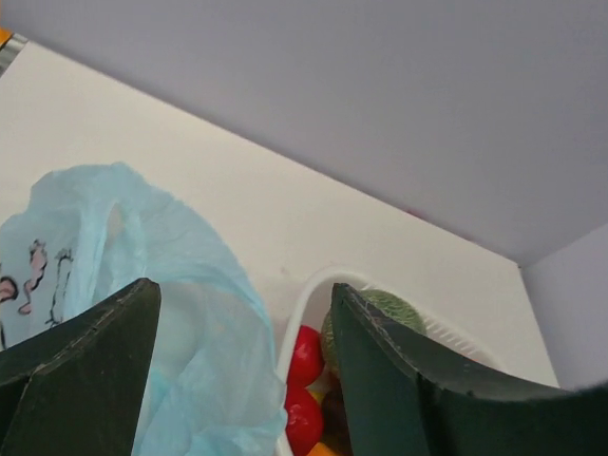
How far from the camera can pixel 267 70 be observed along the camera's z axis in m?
0.749

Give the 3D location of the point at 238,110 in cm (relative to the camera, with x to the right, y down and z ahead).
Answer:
(-11.9, -20.9, 80.9)

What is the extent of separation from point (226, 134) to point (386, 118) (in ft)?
0.935

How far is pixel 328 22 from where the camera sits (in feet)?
2.261

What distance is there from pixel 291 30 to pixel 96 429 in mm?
697

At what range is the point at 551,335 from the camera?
103.5cm

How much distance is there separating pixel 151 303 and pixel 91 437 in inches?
2.08

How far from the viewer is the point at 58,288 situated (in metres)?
0.381

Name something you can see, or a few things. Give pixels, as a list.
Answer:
- bag (173, 296)

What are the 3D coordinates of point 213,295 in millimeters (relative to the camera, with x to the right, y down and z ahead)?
(-87, 65, 432)

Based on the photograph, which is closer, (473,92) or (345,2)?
(345,2)

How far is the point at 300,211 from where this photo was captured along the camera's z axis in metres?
0.807

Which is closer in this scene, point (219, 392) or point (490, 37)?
point (219, 392)

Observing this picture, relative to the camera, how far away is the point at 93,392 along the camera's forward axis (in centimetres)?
8.9

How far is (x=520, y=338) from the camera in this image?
96.1cm

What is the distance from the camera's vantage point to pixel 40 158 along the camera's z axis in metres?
0.582

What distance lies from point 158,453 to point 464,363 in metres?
0.394

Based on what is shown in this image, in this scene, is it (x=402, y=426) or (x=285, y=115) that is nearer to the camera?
(x=402, y=426)
